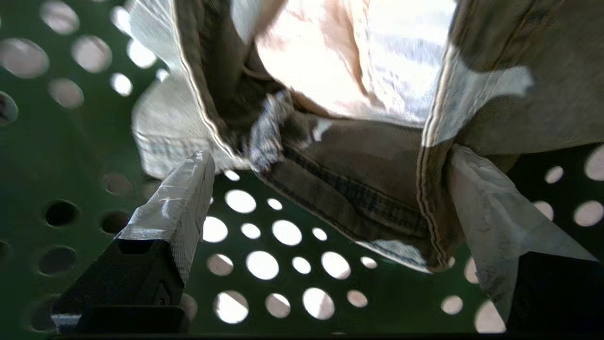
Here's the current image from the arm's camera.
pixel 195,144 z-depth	14.9 centimetres
